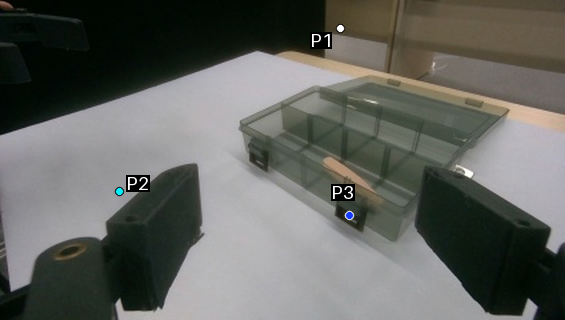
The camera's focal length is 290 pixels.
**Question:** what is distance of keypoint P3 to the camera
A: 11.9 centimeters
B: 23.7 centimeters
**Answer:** B

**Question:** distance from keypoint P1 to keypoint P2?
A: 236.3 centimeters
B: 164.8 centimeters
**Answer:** B

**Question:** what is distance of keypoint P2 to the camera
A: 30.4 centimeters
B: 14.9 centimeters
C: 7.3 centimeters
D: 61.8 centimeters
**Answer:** A

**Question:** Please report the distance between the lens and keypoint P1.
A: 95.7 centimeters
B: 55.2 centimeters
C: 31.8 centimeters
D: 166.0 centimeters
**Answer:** D

